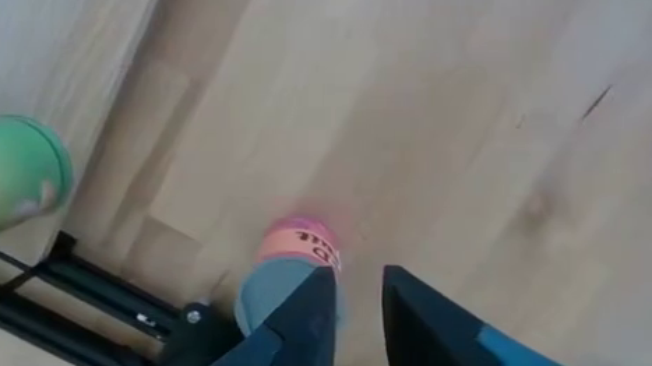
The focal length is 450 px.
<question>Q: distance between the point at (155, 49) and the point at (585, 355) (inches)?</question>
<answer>15.8</answer>
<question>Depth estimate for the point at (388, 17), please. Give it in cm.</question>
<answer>30.9</answer>
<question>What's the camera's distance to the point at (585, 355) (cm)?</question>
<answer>36.0</answer>
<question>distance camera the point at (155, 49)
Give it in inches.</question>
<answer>12.3</answer>
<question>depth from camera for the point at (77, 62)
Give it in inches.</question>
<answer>10.7</answer>
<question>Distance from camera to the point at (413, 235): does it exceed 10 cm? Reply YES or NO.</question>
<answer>YES</answer>
